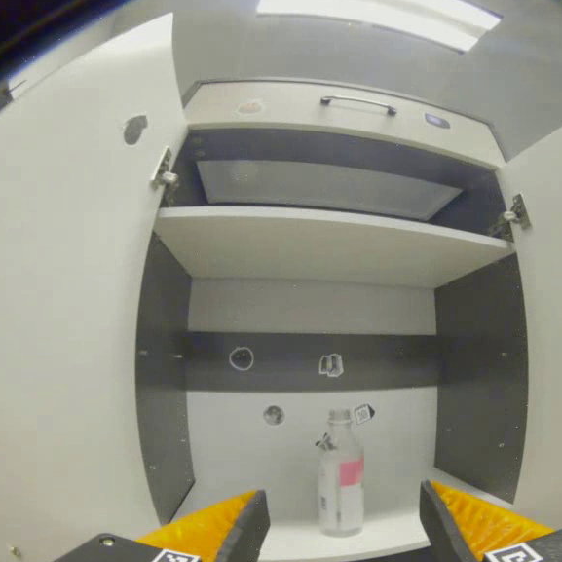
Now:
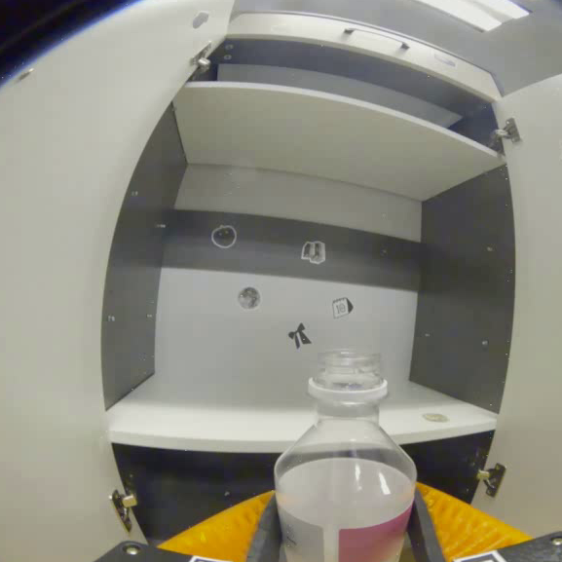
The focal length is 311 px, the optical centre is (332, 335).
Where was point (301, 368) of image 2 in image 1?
hidden
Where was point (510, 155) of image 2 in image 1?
[520, 243]
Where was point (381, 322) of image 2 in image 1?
[403, 423]
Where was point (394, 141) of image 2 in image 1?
[395, 247]
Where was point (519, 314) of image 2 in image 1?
[534, 423]
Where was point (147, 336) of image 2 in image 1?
[182, 459]
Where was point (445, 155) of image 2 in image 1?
[450, 252]
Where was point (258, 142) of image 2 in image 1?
[256, 260]
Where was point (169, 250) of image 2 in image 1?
[191, 375]
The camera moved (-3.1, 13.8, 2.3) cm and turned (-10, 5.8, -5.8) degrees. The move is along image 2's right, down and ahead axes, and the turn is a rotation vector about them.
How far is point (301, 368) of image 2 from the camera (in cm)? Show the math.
In image 1: hidden, so can't triangulate
Depth by eye ≈ 60.9 cm
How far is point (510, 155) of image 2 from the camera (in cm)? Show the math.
In image 1: (520, 243)
Lens distortion: too large to triangulate
Depth by eye ≈ 37.9 cm
